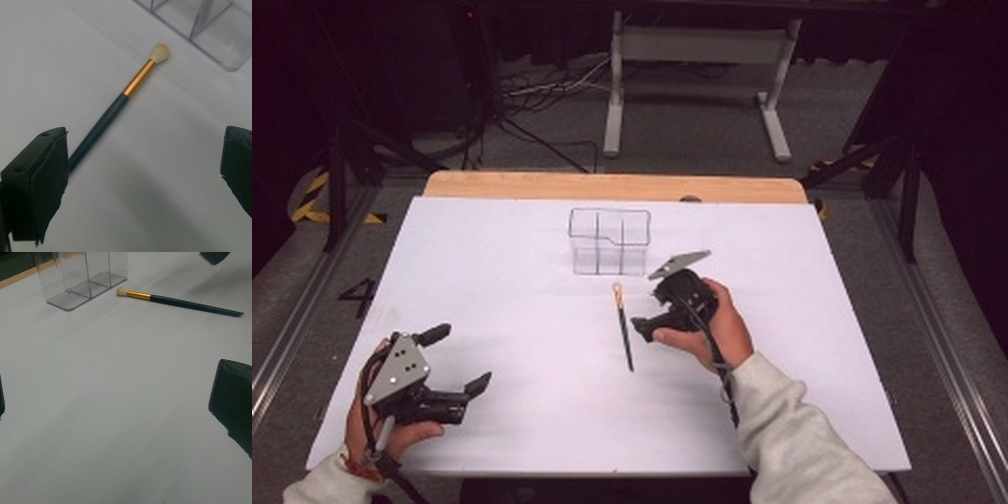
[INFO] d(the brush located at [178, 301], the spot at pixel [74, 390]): 7.2 in
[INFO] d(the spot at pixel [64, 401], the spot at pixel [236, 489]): 5.3 in
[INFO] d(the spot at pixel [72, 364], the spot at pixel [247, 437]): 6.9 in
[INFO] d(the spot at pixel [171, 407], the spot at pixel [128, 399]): 1.4 in
